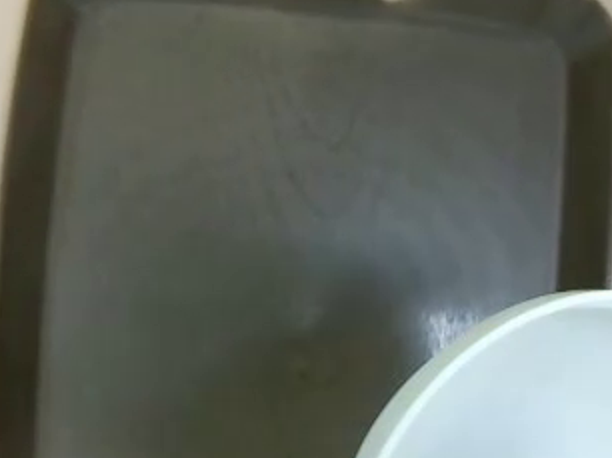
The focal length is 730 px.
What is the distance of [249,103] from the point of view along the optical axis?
34.9cm

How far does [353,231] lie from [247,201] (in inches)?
2.13

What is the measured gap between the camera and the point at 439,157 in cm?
36.3

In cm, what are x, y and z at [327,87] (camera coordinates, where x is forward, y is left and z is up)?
(35.4, -1.0, 7.0)

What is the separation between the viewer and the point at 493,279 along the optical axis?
368mm

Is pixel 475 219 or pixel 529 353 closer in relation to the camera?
pixel 529 353

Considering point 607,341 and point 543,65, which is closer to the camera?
point 607,341

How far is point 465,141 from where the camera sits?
365 mm

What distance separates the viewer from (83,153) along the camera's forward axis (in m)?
0.337

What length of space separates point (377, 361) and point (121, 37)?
204 mm

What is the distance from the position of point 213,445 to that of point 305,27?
0.696ft

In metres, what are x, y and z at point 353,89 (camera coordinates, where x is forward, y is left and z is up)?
(0.356, -0.023, 0.070)

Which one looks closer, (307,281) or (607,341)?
(607,341)

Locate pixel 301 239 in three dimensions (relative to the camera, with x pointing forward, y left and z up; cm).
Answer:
(35.3, 0.2, -0.5)

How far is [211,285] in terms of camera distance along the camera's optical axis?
13.66 inches

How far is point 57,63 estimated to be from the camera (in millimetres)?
334

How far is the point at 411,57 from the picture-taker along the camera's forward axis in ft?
1.181

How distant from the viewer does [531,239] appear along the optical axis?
1.218 feet

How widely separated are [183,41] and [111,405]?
0.181 metres

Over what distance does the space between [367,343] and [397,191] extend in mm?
77

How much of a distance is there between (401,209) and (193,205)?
0.337 feet
